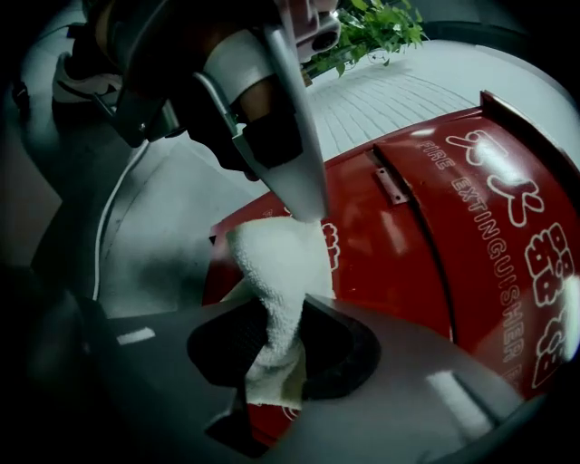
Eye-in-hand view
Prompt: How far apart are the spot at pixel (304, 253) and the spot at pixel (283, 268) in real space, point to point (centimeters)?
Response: Roughly 2.2 cm in a straight line.

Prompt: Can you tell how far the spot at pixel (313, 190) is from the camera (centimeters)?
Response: Around 6.7 cm.

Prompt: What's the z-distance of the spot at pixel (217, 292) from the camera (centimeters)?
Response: Maybe 17.7 cm.

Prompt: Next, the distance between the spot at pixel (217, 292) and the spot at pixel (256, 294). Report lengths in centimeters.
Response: Estimated: 13.2 cm.

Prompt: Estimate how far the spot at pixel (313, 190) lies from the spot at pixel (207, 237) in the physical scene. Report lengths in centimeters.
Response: Approximately 30.1 cm.

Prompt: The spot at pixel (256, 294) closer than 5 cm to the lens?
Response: no

